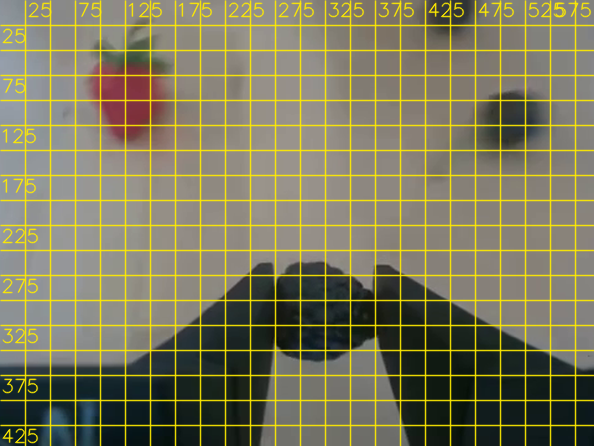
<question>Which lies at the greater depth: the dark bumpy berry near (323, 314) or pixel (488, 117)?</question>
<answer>pixel (488, 117)</answer>
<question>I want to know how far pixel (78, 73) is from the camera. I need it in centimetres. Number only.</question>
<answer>21.2</answer>
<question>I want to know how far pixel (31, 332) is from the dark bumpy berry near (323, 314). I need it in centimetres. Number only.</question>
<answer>12.2</answer>
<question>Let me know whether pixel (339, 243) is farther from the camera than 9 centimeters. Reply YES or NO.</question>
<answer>YES</answer>
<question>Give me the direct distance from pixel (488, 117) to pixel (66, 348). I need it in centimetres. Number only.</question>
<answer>20.0</answer>
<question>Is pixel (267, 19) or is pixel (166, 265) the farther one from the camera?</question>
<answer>pixel (267, 19)</answer>
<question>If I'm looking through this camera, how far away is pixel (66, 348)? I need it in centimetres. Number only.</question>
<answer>14.7</answer>
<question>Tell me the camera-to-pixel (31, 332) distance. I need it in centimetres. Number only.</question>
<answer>15.0</answer>
